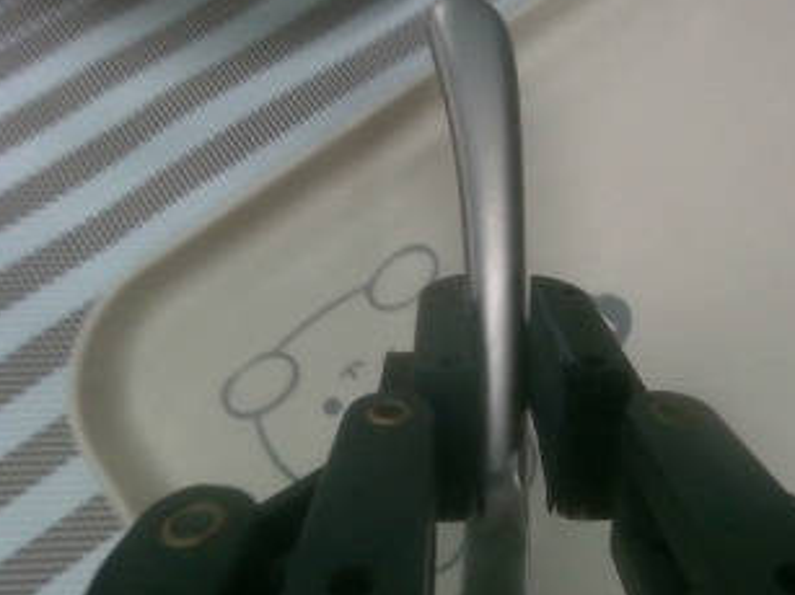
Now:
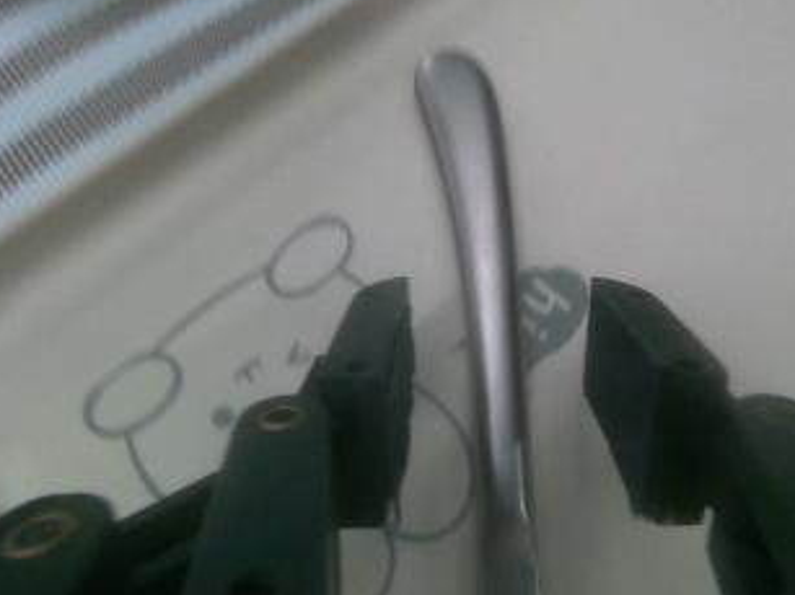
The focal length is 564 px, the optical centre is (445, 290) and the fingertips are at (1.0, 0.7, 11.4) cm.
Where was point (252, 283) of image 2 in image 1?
[355, 297]
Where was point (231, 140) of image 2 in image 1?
[341, 178]
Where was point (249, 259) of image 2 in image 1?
[354, 278]
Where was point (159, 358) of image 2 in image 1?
[280, 356]
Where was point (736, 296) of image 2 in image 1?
[750, 322]
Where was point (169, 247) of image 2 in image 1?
[289, 264]
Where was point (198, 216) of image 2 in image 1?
[312, 239]
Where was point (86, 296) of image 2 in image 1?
[223, 302]
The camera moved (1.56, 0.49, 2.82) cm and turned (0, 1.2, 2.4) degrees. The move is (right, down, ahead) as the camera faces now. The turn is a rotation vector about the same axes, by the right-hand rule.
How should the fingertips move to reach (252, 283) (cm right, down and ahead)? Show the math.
Match in image 1: (355, 297)
Lens distortion: small
Corrected for the turn = (355, 297) rotated by (0, -1.2, -2.4) degrees = (343, 301)
Disparity in x = 343 - 252 = 91 px
Pixels from centre = 343 - 445 = -102 px
Depth = (focal length × move right - pixels from centre × move ahead) / disparity = (564 × 1.56 - (-102) × 2.82) / 91 = (879.84 - (-287.64)) / 91 = 1167.48 / 91 = 12.8 cm
Right of the camera = (x - centre x) × depth / focal length = (252 - 445) × 12.8 / 564 = -4.4 cm
Down from the camera = (y - centre y) × depth / focal length = (283 - 290) × 12.8 / 564 = -0.2 cm
Offset = (right, down, depth) - fingertips = (-4.4, -0.2, 12.8) - (1.0, 0.7, 11.4) = (-5.4, -0.9, 1.4) cm
Between the fingers? no
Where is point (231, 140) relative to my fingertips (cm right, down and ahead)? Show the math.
Match in image 1: (341, 178)
Lens distortion: small
Corrected for the turn = (341, 178) rotated by (0, -1.2, -2.4) degrees = (324, 182)
Disparity in x = 324 - 231 = 93 px
Pixels from centre = 324 - 445 = -121 px
Depth = (focal length × move right - pixels from centre × move ahead) / disparity = (564 × 1.56 - (-121) × 2.82) / 93 = (879.84 - (-341.22)) / 93 = 1221.06 / 93 = 13.1 cm
Right of the camera = (x - centre x) × depth / focal length = (231 - 445) × 13.1 / 564 = -5.0 cm
Down from the camera = (y - centre y) × depth / focal length = (140 - 290) × 13.1 / 564 = -3.5 cm
Offset = (right, down, depth) - fingertips = (-5.0, -3.5, 13.1) - (1.0, 0.7, 11.4) = (-6.0, -4.2, 1.7) cm
Between the fingers? no
